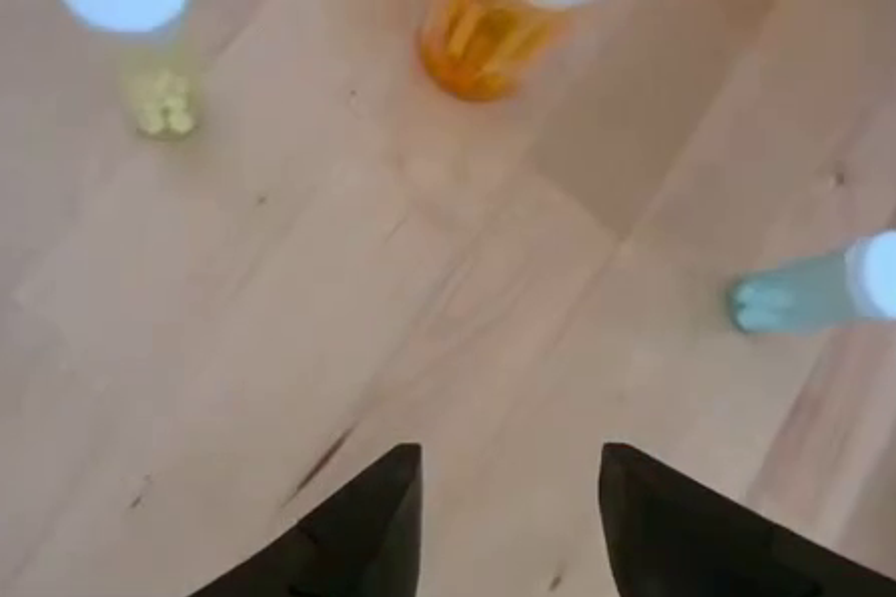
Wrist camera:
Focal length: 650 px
Are the gripper fingertips closer than 20 centimetres to the greenish bottle at 832,287? Answer yes or no.
yes
